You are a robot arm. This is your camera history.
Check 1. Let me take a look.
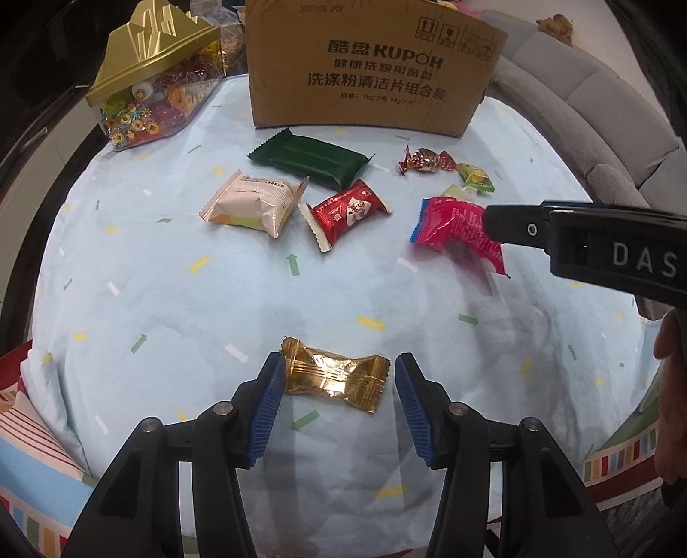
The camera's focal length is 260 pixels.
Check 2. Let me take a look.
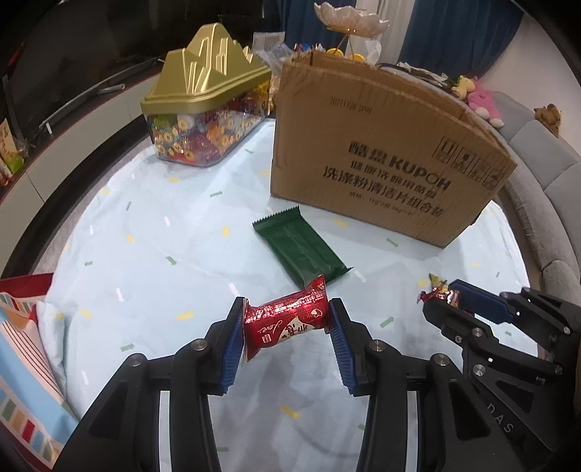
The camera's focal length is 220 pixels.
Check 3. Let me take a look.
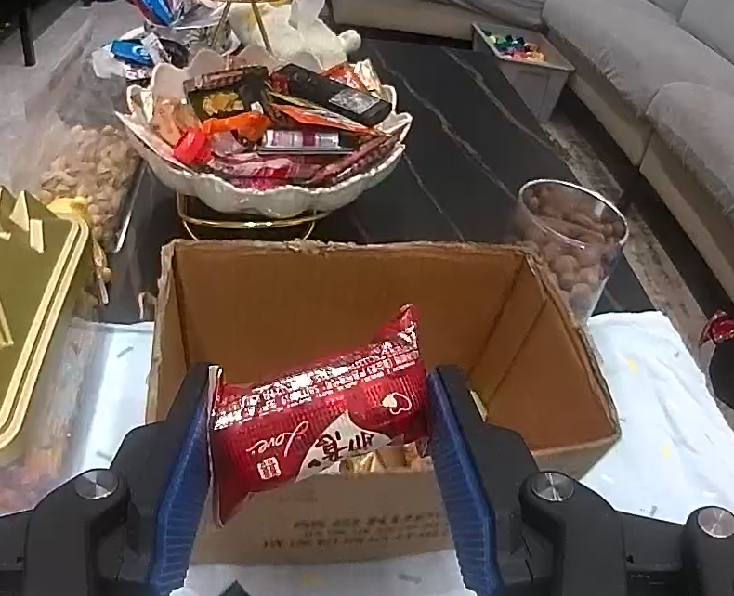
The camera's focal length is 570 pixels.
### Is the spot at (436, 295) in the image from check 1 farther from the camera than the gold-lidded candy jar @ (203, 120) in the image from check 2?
no

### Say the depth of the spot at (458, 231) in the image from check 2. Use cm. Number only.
20.5

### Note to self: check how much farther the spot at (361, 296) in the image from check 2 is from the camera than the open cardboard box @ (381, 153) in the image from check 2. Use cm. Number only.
2.7

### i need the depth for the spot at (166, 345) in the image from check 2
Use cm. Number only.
15.0

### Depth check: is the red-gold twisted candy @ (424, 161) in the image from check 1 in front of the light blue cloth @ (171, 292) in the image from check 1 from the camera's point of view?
no

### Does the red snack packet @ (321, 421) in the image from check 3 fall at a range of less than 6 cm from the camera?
no

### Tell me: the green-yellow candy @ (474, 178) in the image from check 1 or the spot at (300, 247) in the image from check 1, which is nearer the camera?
spot at (300, 247) in the image from check 1

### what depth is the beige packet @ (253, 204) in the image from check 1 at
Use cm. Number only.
14.7

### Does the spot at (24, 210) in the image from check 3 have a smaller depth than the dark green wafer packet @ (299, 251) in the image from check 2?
no

